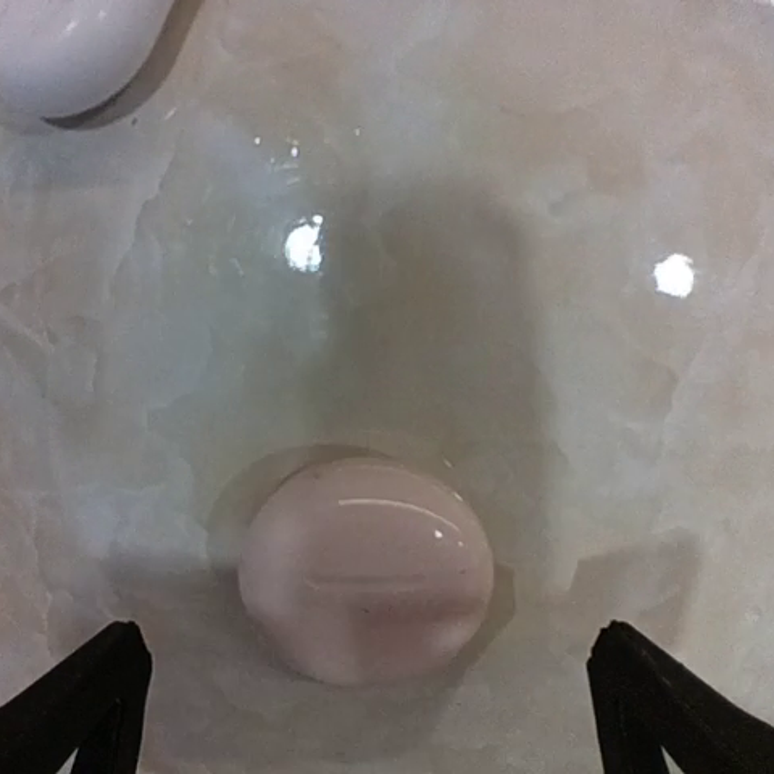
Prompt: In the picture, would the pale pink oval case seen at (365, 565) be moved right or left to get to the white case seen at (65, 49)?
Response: left

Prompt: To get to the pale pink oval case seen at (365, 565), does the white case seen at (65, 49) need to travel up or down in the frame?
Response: down

